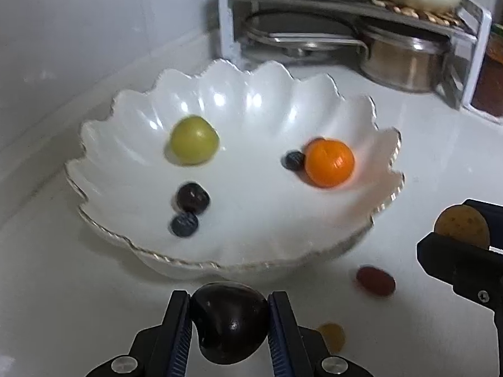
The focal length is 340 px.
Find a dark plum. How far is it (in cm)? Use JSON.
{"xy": [230, 323], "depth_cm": 10.6}
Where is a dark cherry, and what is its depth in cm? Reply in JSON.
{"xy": [192, 196], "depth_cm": 27.8}
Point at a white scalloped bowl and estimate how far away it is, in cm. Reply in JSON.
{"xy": [121, 125], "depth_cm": 32.5}
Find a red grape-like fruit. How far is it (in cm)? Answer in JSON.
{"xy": [375, 280], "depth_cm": 23.5}
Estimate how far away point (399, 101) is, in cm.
44.3
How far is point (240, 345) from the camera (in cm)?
10.6
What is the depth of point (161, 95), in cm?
35.4
